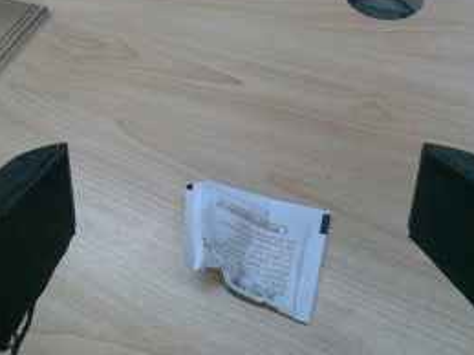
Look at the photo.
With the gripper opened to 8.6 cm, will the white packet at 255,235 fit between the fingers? Yes.
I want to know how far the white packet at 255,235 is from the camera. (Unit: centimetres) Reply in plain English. I'd say 18.0 cm.
